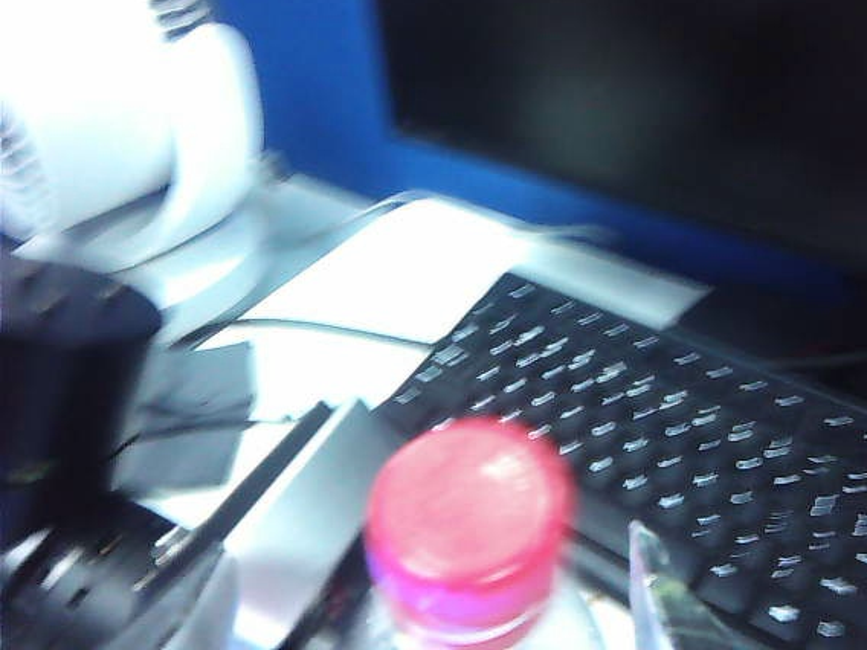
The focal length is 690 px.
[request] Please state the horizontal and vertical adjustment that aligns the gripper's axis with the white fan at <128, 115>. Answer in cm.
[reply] 23.4 cm to the left, 6.1 cm down
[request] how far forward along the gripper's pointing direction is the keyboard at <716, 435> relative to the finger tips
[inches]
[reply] about 8.2 in
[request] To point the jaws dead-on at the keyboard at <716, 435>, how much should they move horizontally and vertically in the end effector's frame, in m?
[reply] 0.119 m to the right, 0.177 m down
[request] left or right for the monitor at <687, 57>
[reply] right
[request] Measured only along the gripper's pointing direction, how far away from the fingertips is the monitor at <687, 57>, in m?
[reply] about 0.236 m
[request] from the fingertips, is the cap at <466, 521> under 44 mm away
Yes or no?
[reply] yes
